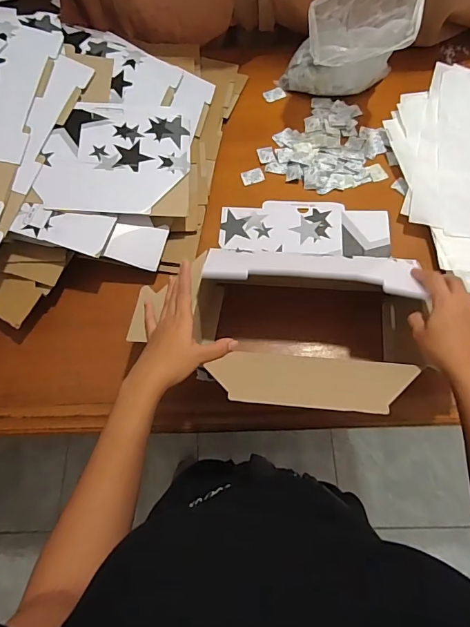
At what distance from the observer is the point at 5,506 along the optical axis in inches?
53.65

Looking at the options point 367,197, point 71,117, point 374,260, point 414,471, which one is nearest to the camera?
point 374,260

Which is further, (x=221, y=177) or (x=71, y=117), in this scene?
(x=221, y=177)

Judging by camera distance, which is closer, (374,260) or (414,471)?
(374,260)

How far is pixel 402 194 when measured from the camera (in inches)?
27.16

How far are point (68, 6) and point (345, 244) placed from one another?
748mm

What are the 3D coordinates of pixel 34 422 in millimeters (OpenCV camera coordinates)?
(-294, 153, 618)

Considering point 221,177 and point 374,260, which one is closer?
point 374,260

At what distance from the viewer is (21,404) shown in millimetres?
626

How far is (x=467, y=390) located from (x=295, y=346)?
0.25 metres

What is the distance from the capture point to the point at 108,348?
0.65 metres

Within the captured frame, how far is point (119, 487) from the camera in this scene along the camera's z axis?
41.0cm

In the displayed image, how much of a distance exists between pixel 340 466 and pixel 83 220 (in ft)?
3.43

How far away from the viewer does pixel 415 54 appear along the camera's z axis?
789 millimetres

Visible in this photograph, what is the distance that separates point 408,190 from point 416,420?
14.24 inches

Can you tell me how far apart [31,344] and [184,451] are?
0.77 meters

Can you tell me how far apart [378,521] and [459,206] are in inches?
37.51

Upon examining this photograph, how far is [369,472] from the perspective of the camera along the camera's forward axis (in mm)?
1274

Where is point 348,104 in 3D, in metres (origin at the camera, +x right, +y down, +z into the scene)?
(0.228, -0.421, 0.777)

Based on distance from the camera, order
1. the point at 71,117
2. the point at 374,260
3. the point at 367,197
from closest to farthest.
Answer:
the point at 374,260 < the point at 71,117 < the point at 367,197

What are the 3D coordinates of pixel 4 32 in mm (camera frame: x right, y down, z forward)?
(-394, -481, 627)

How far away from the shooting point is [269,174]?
0.72 metres

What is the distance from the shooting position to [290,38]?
34.23 inches
